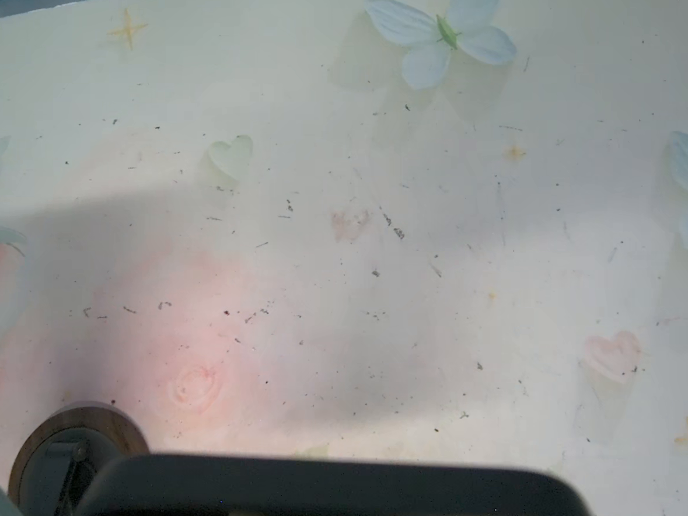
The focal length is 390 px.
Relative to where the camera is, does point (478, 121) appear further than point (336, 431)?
Yes

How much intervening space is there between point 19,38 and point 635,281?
50.9cm

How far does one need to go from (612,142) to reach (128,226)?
0.365 meters

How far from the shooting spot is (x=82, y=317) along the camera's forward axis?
0.270 meters

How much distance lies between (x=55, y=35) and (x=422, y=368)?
0.384 metres

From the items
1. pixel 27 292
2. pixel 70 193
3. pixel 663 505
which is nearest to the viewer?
pixel 663 505

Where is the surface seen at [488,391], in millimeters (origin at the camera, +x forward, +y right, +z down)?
(266, 97, 84)

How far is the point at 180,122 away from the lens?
1.019 feet

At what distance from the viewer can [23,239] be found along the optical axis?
0.931ft

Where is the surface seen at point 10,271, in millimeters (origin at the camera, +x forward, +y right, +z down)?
(277, -248, 10)

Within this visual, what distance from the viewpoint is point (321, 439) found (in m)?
0.252

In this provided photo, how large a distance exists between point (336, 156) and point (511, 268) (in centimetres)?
14.8

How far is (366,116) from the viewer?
315mm

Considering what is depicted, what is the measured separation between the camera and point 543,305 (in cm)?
28.2

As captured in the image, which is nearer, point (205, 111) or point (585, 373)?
point (585, 373)

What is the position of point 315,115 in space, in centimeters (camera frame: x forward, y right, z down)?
(31.5, -2.2, -10.1)

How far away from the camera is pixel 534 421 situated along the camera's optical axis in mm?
262

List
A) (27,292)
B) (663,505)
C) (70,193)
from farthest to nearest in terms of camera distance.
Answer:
1. (70,193)
2. (27,292)
3. (663,505)

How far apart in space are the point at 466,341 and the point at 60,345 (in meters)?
0.286

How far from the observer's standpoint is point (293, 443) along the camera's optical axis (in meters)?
0.251

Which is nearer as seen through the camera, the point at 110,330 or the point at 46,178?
the point at 110,330

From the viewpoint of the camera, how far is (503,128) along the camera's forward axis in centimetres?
31.5

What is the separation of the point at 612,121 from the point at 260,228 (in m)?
0.274
